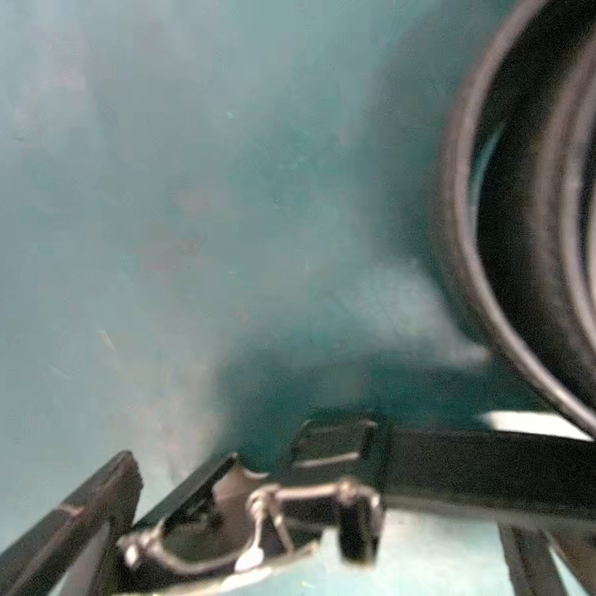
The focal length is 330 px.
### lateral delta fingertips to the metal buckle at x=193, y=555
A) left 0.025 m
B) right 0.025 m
A

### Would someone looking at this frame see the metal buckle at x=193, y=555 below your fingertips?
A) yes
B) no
A

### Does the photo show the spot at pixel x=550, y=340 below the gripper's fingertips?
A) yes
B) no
B

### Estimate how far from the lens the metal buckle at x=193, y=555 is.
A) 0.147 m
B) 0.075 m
B

